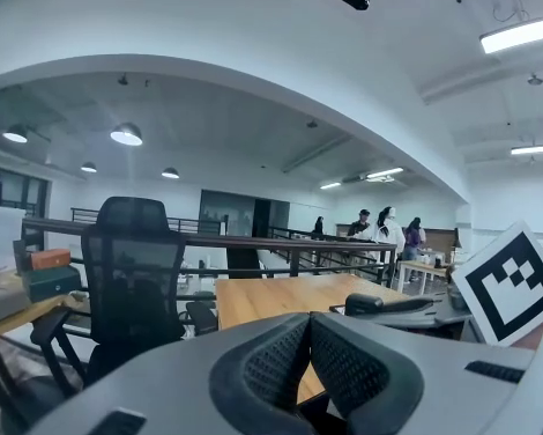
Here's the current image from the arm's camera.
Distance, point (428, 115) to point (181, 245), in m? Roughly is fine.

3.65

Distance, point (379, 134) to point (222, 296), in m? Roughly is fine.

1.99

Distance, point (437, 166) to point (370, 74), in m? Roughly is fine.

1.78

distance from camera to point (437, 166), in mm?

1956

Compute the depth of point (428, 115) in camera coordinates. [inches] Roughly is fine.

76

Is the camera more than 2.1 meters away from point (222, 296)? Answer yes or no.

no

